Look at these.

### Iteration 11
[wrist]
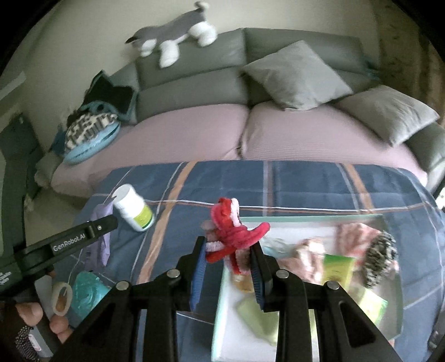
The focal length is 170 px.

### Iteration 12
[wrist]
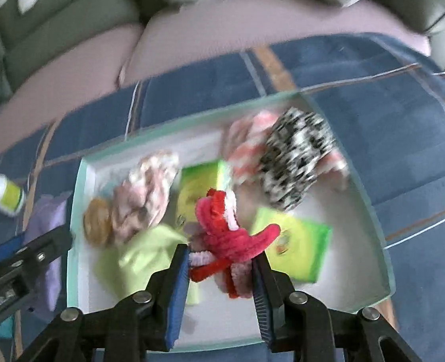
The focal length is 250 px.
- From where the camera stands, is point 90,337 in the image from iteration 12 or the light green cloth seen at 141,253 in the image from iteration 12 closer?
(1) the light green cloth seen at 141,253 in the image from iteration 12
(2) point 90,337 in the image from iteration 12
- 2
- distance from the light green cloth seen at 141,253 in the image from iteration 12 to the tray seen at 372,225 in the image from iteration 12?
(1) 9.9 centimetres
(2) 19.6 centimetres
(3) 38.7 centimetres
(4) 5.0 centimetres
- 2
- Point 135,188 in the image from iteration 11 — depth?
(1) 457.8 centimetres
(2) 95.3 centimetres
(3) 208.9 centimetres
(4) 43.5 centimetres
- 4
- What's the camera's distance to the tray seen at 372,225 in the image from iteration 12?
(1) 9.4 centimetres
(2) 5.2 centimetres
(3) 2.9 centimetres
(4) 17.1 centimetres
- 4
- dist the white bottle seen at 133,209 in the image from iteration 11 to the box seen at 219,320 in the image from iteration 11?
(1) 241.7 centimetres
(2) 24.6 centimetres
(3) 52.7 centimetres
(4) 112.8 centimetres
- 2
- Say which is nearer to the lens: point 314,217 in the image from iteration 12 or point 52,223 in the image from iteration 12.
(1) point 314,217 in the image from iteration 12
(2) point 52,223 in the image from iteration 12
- 2
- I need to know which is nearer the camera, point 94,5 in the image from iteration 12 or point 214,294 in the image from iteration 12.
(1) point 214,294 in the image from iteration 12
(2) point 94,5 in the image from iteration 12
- 1
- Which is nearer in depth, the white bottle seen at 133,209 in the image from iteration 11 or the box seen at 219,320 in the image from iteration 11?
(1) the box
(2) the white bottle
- 1
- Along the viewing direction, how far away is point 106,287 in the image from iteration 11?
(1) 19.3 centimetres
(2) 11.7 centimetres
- 1
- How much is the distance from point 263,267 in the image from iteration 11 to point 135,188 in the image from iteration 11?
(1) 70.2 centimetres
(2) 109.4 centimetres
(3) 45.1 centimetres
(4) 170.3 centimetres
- 3
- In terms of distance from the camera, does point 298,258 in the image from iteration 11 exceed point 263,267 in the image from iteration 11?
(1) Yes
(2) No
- 1
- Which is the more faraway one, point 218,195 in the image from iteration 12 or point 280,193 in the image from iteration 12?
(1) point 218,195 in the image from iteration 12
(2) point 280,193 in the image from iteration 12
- 2
